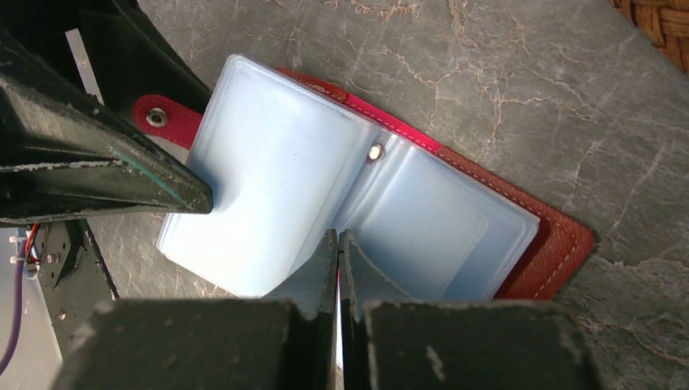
Considering only the image's vertical axis, the way the leather located at <561, 247> lies from the brown woven basket located at <659, 16> is down.
Best lateral move for the gripper to clear the leather located at <561, 247>: left.
In the image, the sideways direction away from the brown woven basket located at <659, 16> for the gripper is left.
